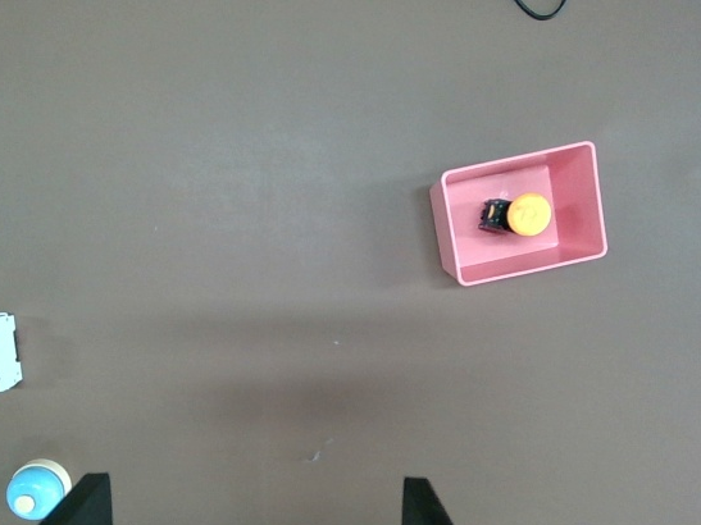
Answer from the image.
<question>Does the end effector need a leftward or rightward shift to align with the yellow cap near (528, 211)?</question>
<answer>Right</answer>
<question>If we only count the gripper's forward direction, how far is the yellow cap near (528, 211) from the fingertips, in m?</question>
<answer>0.30 m</answer>
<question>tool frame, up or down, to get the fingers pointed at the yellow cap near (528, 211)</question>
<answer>Up</answer>
